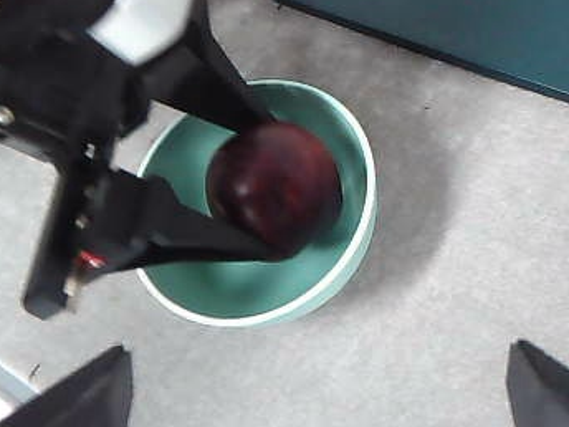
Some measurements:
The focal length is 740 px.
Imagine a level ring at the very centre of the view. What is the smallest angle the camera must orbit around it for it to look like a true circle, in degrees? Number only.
30
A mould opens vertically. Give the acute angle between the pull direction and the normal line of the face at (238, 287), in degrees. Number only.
42
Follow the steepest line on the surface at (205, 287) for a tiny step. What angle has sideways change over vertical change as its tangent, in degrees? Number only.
30
